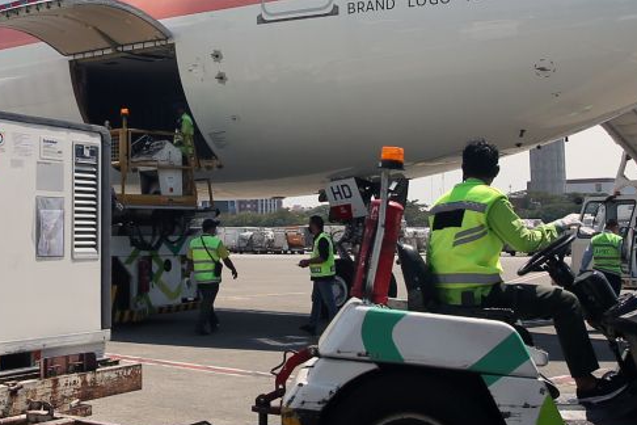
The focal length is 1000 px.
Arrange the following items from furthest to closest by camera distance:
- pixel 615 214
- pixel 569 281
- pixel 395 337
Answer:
pixel 615 214 > pixel 569 281 > pixel 395 337

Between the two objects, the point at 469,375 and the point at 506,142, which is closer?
the point at 469,375

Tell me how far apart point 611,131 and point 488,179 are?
47.3 feet

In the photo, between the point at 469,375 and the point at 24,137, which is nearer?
the point at 469,375

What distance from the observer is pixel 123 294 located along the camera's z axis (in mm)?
13740

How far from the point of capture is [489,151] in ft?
17.5

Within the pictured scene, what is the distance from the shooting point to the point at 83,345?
6.76 metres

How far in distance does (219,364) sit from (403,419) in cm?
621

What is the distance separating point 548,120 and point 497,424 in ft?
24.4

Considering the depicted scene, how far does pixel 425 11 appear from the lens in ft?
36.1

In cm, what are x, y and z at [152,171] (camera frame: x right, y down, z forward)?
(-225, -56, 1336)

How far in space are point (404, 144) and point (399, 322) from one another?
781 cm

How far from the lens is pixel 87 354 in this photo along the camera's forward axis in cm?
676

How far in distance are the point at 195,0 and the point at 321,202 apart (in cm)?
407

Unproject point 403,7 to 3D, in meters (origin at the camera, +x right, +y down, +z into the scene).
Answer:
(0.91, -2.25, 11.11)

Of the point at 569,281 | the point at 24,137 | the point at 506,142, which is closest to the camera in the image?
the point at 569,281

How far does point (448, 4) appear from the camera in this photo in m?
10.9

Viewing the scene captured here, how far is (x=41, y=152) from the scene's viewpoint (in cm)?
651

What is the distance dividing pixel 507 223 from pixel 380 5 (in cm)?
660

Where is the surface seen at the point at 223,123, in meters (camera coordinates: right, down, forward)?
(-1.24, -1.15, 12.89)

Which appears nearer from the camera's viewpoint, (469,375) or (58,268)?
(469,375)

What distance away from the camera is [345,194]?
13.5 metres

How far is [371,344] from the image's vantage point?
14.9 feet
